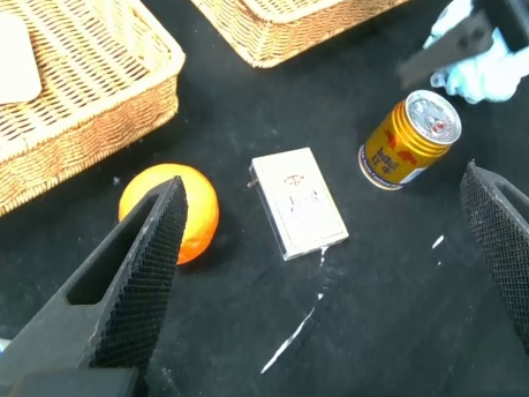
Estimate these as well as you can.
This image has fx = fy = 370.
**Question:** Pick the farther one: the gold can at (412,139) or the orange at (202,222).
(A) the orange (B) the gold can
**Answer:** (B)

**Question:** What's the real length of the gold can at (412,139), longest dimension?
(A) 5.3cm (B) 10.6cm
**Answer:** (B)

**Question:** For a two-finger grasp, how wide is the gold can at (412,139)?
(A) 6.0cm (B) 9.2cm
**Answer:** (A)

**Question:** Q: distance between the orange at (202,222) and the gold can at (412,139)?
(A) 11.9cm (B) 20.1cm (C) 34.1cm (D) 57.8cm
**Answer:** (B)

